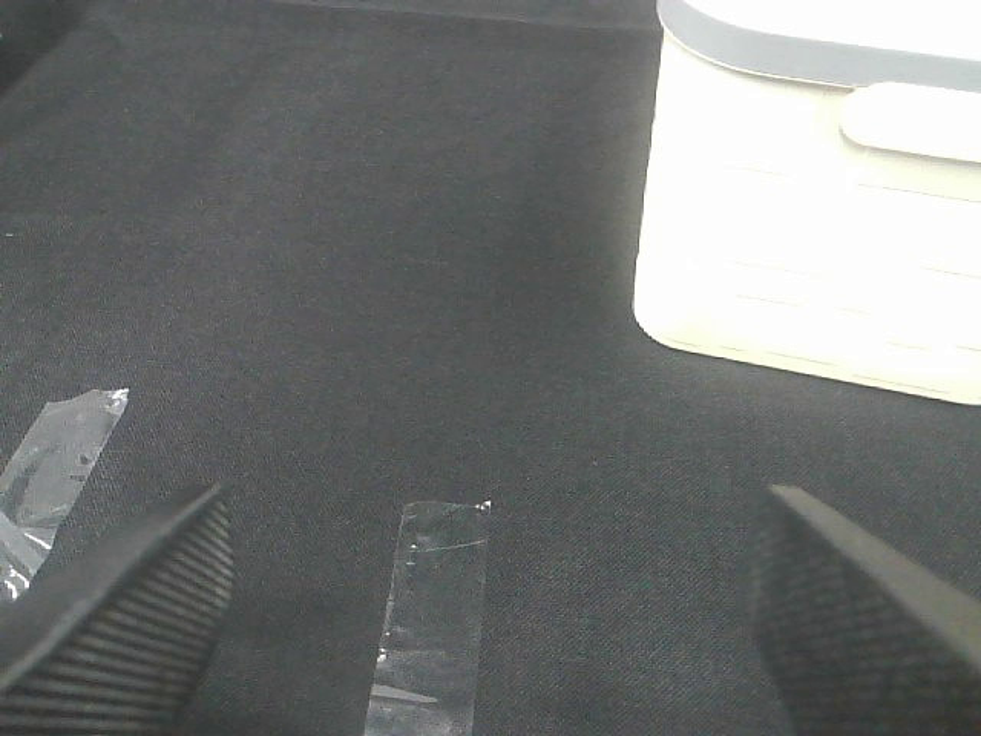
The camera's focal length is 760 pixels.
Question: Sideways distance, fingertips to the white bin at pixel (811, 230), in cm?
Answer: 15.1 cm right

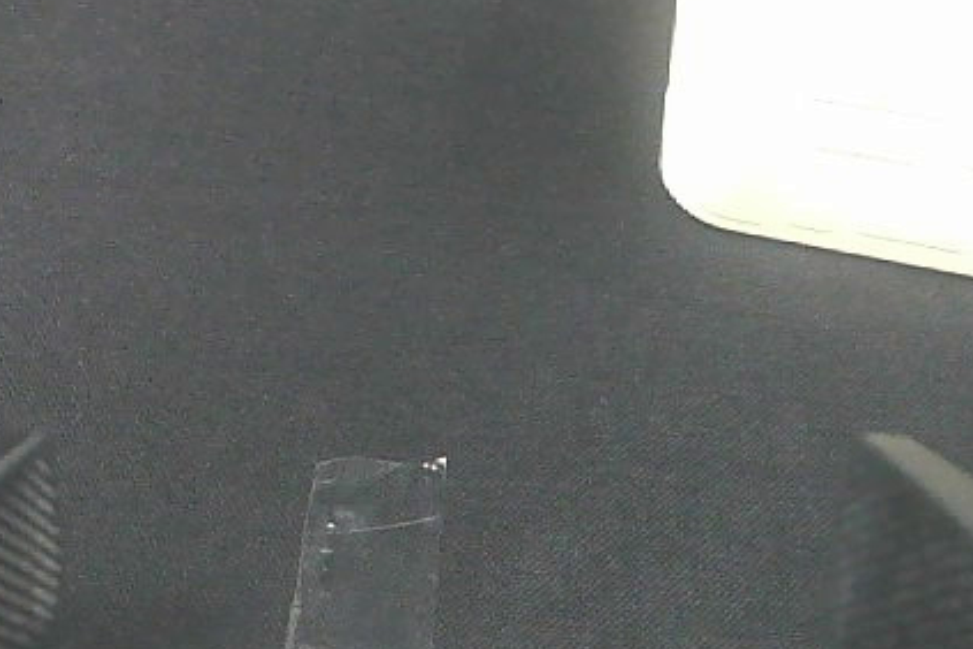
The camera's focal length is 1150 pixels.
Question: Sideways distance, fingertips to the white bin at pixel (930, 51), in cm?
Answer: 15.1 cm right

